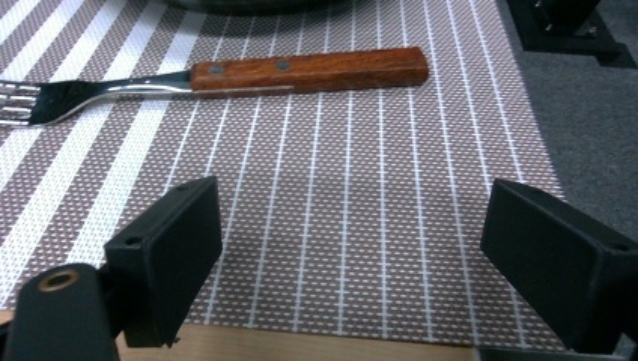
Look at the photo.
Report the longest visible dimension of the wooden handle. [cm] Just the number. 10.0
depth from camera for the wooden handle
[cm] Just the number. 13.7
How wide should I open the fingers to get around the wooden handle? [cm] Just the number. 1.5
